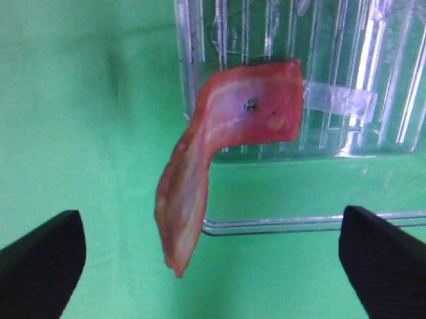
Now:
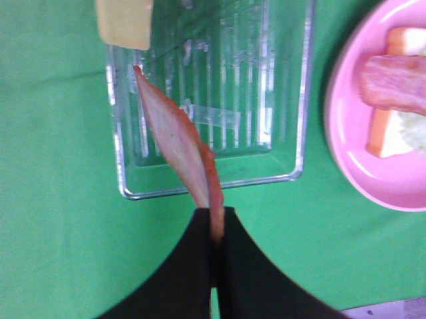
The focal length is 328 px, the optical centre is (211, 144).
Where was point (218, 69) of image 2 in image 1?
[354, 23]
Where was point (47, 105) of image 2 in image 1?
[89, 75]
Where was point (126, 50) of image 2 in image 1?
out of view
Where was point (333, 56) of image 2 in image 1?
out of view
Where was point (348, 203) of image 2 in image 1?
out of view
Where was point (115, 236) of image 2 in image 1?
hidden
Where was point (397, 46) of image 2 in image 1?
out of view
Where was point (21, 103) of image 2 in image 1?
[53, 71]
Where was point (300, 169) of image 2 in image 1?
out of view
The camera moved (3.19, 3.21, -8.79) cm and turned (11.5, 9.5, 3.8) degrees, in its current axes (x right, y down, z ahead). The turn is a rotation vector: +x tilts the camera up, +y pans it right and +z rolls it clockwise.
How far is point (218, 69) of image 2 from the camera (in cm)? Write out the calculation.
In image 1: (354, 23)
Lens distortion: small
Without the rotation = (354, 23) rotated by (-11.5, -9.5, -3.8) degrees = (282, 91)
Parallax in x = 282 - 218 = 64 px
Pixels from centre = 282 - 211 = 71 px
Depth = (focal length * move right - pixels from centre * move ahead) / parallax = (328 * 3.19 - 71 * (-8.79)) / 64 = (1046.32 - (-624.09)) / 64 = 1670.41 / 64 = 26.1 cm
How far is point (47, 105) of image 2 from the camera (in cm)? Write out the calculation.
In image 1: (89, 75)
Lens distortion: small
Without the rotation = (89, 75) rotated by (-11.5, -9.5, -3.8) degrees = (23, 150)
Parallax in y = 150 - 105 = 45 px
Pixels from centre = 150 - 144 = 6 px
Depth = (focal length * move down - pixels from centre * move ahead) / parallax = (328 * 3.21 - 6 * (-8.79)) / 45 = (1052.88 - (-52.74)) / 45 = 1105.62 / 45 = 24.6 cm
